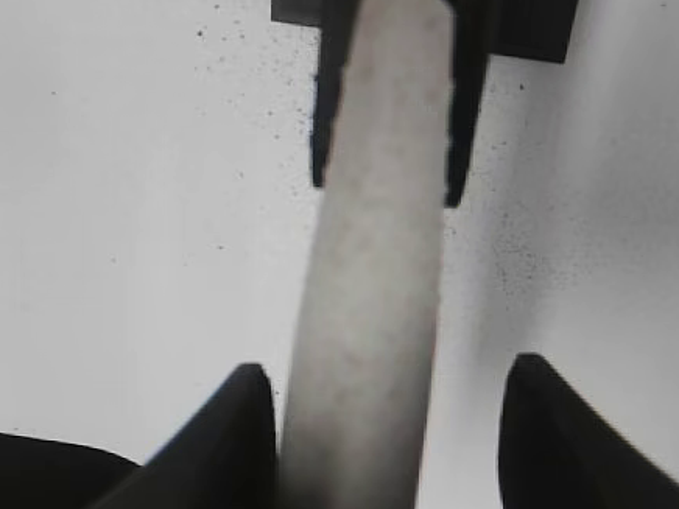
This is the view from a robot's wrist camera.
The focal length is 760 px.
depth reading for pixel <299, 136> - 22.0 centimeters
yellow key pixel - Not in the image
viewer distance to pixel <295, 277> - 24.2 centimeters
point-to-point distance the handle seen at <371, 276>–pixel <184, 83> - 15.8 centimeters
